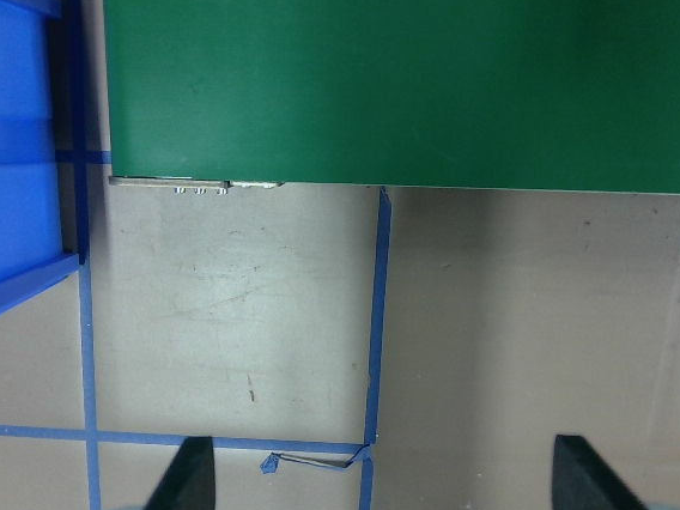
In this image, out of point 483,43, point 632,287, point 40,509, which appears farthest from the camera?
point 40,509

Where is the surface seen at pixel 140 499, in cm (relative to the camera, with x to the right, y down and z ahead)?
(-17.7, 21.7, 49.7)

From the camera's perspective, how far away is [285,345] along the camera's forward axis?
46.4 centimetres

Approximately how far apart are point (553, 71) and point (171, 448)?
0.423 m

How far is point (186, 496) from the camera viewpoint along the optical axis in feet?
0.394

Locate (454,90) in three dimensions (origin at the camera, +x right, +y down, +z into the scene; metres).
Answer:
(0.073, -0.105, 0.351)

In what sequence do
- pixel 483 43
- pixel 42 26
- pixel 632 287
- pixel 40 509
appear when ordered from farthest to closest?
pixel 40 509 → pixel 632 287 → pixel 42 26 → pixel 483 43

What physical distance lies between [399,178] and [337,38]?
0.096m

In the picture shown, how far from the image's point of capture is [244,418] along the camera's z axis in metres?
0.479

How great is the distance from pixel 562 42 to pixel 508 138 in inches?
2.61

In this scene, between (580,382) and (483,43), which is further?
(580,382)

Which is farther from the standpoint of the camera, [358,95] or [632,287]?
[632,287]

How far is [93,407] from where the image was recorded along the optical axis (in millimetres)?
479

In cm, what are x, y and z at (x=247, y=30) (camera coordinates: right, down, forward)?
(-5.8, -14.0, 34.6)

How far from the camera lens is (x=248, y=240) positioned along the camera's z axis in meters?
0.446

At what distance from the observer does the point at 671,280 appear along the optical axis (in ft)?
1.463

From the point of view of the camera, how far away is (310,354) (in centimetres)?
46.6

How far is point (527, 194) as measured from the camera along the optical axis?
43.4 centimetres

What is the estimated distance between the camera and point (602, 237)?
0.440 metres

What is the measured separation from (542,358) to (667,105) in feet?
0.711

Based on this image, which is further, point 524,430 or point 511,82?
point 524,430

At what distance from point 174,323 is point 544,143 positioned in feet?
1.039

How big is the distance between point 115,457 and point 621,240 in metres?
0.464
